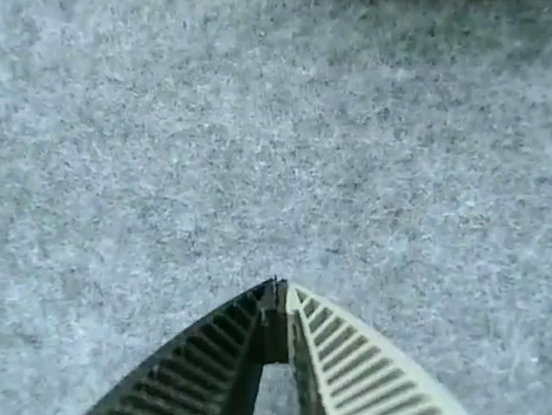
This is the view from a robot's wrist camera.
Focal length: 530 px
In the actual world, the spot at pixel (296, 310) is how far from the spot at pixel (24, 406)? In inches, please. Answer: 3.2 inches
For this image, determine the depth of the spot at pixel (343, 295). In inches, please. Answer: 5.2 inches
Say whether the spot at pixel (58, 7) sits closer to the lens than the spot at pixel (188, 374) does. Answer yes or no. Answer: no
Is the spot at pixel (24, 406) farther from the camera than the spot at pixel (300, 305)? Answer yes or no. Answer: yes
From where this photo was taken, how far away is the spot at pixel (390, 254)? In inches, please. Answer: 5.1 inches
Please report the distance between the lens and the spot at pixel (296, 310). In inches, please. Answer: 4.5 inches
